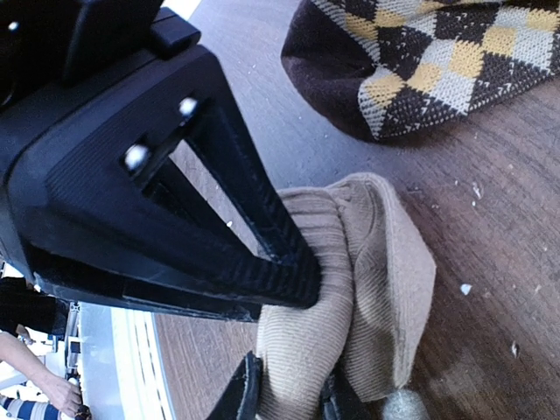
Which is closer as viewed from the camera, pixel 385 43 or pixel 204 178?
pixel 385 43

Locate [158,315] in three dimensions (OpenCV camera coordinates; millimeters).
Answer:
(-93, 80, 197)

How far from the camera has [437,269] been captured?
0.235 feet

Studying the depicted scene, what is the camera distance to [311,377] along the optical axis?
7.2 cm

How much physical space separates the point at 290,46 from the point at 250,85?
0.06 m

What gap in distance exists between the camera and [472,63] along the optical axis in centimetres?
7.0

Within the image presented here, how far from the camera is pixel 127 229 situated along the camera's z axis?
4.4 cm

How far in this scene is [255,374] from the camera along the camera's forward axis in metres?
0.08

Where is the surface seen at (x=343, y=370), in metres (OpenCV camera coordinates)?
(0.017, 0.048, 0.077)

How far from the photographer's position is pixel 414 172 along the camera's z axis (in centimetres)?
8.2

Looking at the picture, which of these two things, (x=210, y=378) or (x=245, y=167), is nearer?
(x=245, y=167)

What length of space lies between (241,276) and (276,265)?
12 mm

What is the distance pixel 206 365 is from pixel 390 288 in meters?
0.12

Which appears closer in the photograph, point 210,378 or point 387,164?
point 387,164

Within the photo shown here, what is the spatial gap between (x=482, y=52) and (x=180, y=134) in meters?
0.09

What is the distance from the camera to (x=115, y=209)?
0.139 ft

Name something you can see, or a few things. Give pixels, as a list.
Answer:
- tan sock (385, 263)

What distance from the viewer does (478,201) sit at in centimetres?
6.6
